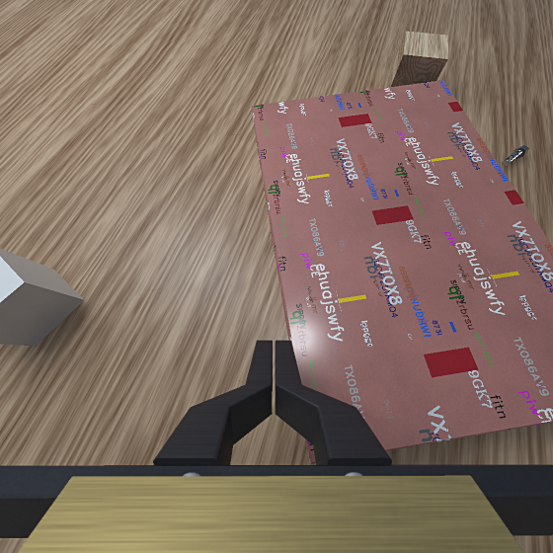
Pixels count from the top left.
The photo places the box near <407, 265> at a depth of 13 cm.
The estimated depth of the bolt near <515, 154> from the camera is 18 cm.
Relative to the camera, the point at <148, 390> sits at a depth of 13 cm.
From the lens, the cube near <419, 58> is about 18 cm away.
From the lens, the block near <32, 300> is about 13 cm away.
